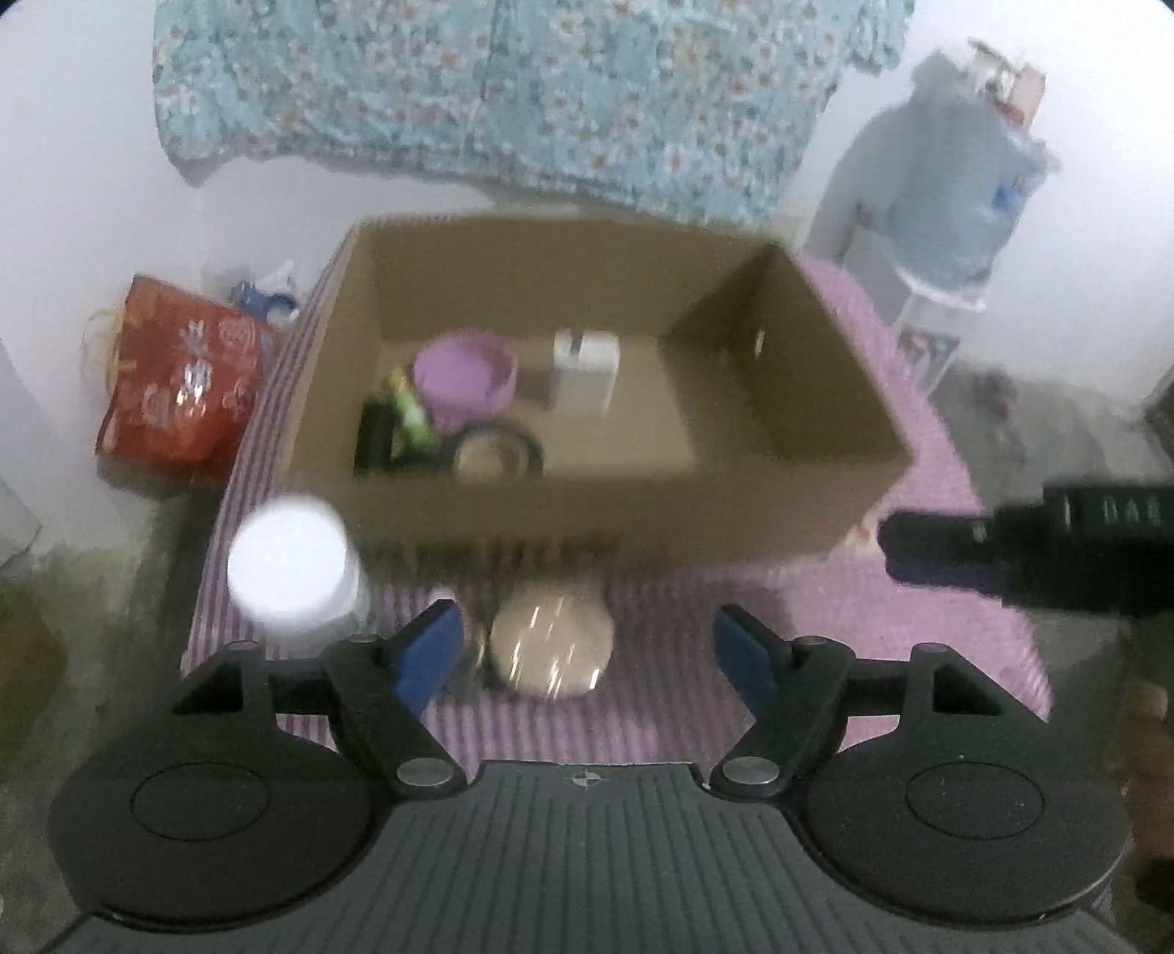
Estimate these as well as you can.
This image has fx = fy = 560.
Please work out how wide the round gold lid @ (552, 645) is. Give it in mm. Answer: 58 millimetres
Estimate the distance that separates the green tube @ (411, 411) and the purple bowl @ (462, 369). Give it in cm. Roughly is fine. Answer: 5 centimetres
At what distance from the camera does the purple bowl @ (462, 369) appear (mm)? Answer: 365 millimetres
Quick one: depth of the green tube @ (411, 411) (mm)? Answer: 332 millimetres
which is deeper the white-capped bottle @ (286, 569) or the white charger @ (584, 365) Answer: the white charger
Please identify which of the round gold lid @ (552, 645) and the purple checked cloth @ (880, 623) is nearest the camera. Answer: the round gold lid
